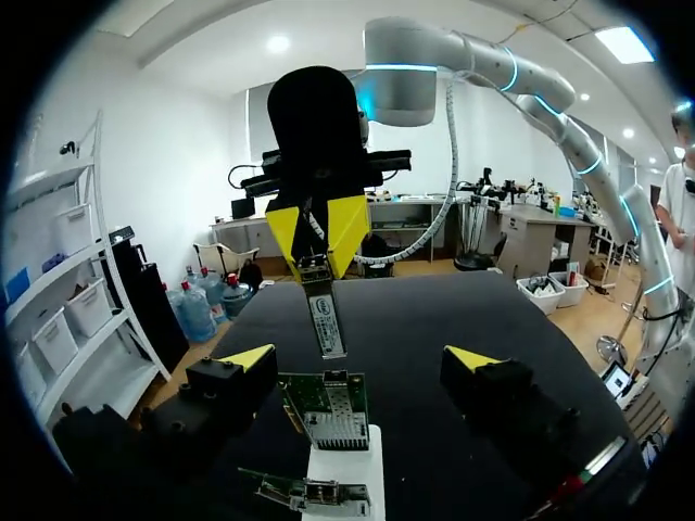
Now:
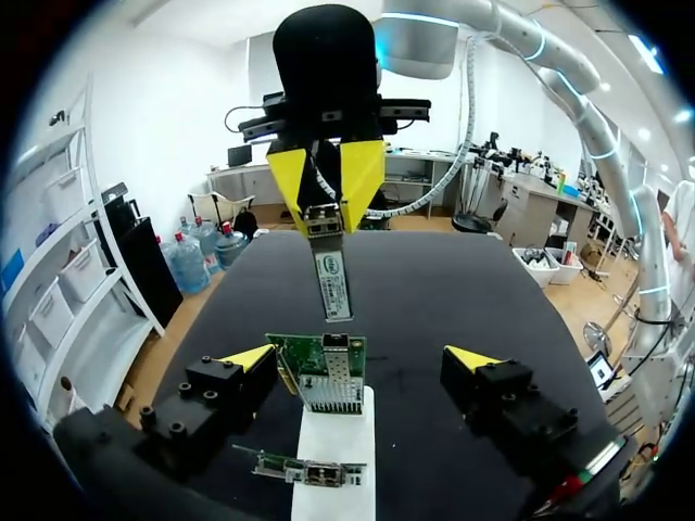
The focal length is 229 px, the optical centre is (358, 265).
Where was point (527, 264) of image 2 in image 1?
[532, 293]
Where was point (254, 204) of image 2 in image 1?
[259, 256]
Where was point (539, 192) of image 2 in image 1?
[536, 220]
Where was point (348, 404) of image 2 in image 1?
[353, 440]
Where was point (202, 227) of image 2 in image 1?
[208, 277]
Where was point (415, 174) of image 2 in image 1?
[414, 219]
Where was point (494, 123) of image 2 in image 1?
[485, 158]
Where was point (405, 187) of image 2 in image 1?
[406, 233]
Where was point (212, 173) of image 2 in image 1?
[216, 224]
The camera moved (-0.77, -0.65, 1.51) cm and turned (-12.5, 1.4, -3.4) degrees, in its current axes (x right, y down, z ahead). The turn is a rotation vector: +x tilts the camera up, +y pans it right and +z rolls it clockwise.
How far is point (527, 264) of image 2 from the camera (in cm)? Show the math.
Match in image 1: (532, 293)
Lens distortion: too large to triangulate
Depth ≈ 145.4 cm
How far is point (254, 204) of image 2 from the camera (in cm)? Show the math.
Match in image 1: (259, 256)
Lens distortion: too large to triangulate
Depth ≈ 302.0 cm
